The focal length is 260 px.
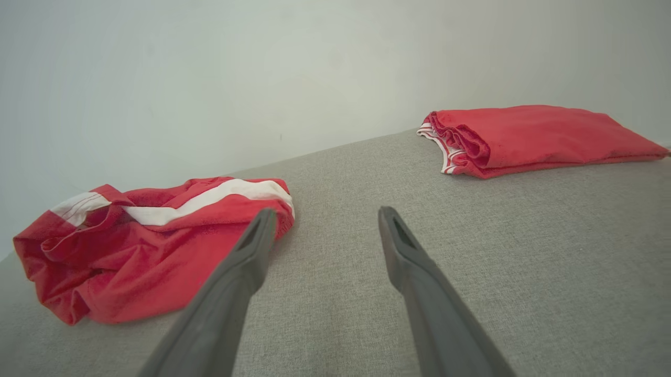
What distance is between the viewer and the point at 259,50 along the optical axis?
1.672 ft

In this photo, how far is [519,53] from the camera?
0.520 meters

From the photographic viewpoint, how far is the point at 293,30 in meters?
0.494

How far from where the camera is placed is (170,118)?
0.571m

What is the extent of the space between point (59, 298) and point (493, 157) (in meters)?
0.434

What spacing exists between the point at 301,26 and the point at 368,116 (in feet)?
0.742

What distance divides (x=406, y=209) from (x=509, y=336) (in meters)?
0.130

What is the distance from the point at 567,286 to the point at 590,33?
2.082 ft

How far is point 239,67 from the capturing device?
524 mm

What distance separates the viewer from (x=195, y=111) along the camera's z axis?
0.566 m

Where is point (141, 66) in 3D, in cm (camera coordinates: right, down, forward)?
(-39.9, -25.0, 51.7)

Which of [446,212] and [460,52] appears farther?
[460,52]

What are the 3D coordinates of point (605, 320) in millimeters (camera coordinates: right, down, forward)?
(162, 80, 143)

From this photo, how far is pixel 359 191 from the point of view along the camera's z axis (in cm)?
30.1

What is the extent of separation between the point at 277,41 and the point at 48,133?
59.9 centimetres

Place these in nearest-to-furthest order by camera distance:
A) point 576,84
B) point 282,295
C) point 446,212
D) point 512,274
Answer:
1. point 512,274
2. point 282,295
3. point 446,212
4. point 576,84

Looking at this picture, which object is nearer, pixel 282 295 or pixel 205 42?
pixel 282 295

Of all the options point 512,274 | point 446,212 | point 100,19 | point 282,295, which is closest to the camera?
point 512,274

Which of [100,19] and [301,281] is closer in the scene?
[301,281]

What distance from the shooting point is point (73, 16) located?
0.467m

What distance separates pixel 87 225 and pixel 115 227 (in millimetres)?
22

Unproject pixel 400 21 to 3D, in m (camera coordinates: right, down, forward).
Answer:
(0.129, -0.322, 0.491)

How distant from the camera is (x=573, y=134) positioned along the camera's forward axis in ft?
0.888
